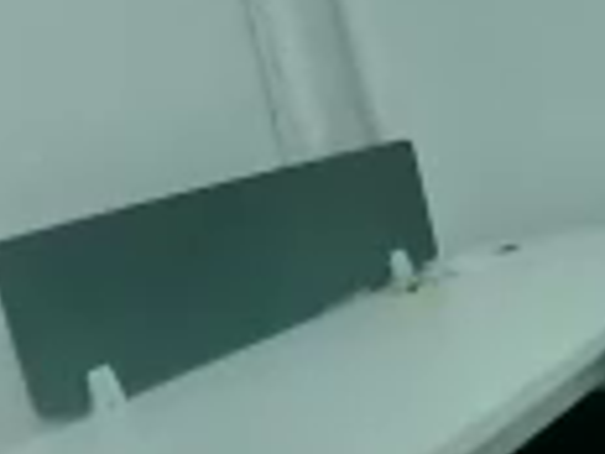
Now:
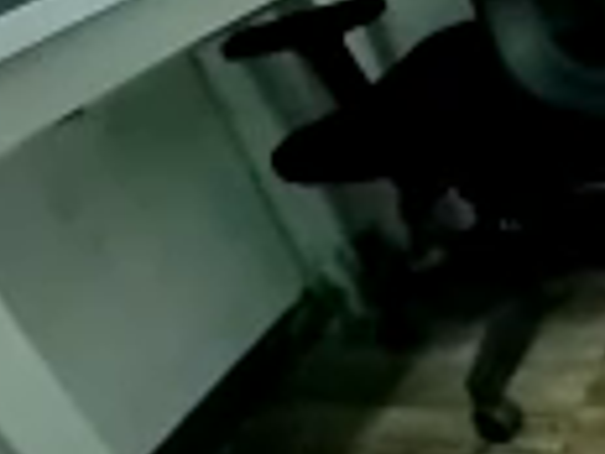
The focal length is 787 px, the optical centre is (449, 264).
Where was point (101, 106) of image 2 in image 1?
hidden
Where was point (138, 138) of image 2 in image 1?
out of view
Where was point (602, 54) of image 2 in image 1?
out of view
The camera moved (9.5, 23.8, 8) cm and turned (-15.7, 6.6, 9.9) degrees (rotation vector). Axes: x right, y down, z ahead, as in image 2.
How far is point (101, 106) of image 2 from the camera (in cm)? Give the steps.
In image 1: hidden, so can't triangulate
Depth by eye: about 121.8 cm
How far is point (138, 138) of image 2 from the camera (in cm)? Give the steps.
In image 1: out of view, so can't triangulate
Depth by eye: about 127.8 cm
